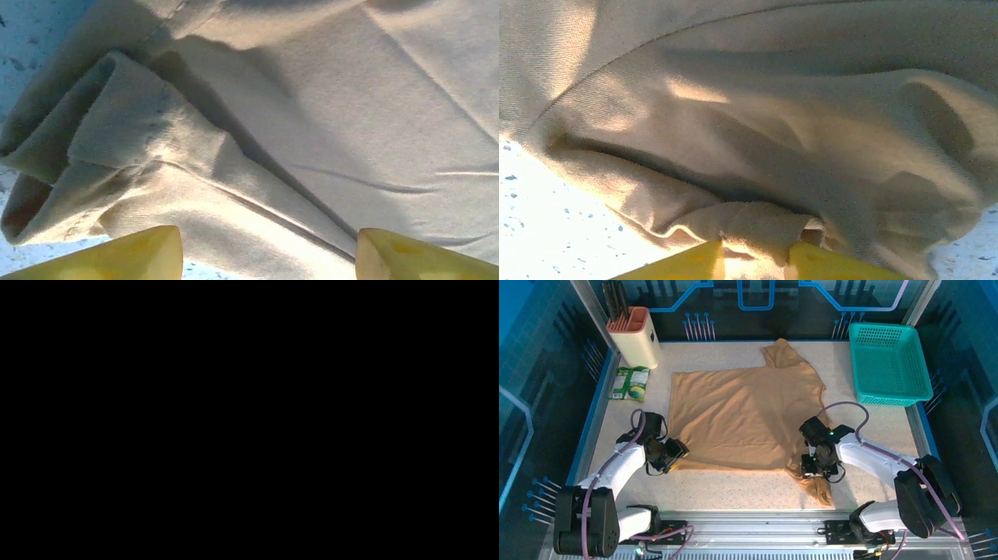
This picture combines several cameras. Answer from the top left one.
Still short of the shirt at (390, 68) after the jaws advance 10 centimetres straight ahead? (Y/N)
N
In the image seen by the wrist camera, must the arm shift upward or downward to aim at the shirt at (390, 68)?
up
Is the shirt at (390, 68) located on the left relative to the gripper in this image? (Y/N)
N
